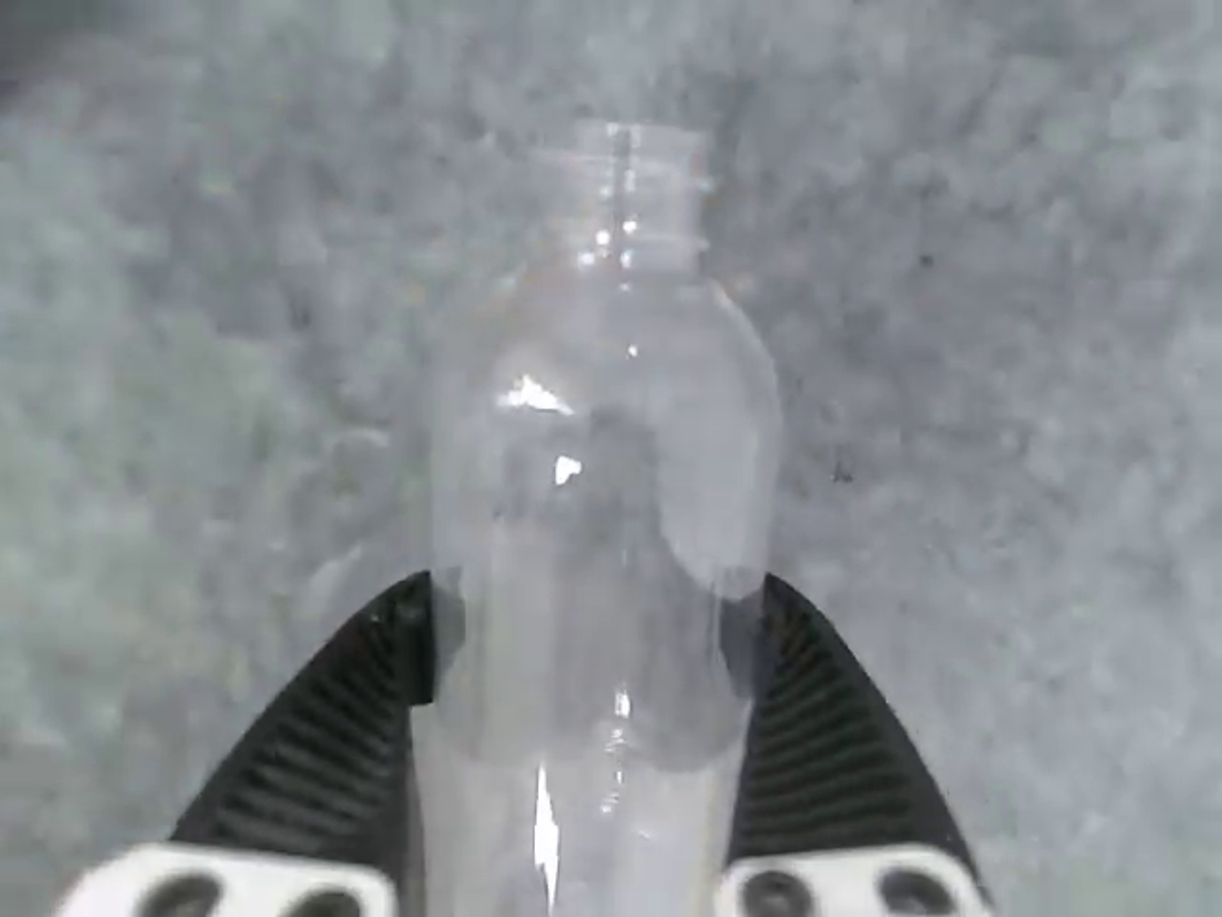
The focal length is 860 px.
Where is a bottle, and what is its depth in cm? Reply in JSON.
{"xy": [608, 411], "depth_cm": 13.8}
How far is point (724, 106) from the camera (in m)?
0.143
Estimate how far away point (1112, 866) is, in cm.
19.5
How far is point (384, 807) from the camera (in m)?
0.087
